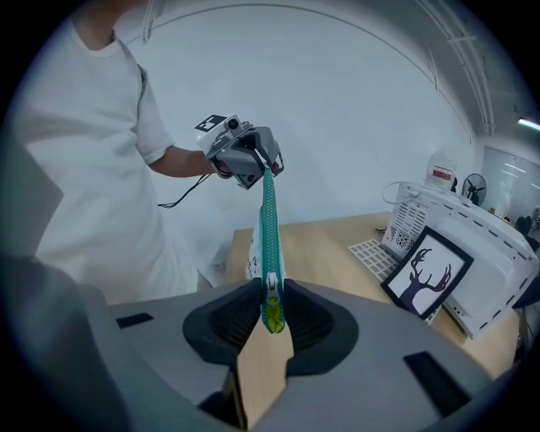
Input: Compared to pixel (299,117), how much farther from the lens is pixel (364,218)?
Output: 107 mm
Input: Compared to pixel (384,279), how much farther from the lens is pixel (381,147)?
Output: 369 mm
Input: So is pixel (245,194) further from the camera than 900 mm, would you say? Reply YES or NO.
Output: NO
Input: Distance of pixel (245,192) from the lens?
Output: 662 mm
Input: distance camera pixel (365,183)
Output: 748 mm
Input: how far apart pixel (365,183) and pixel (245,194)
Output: 798 mm
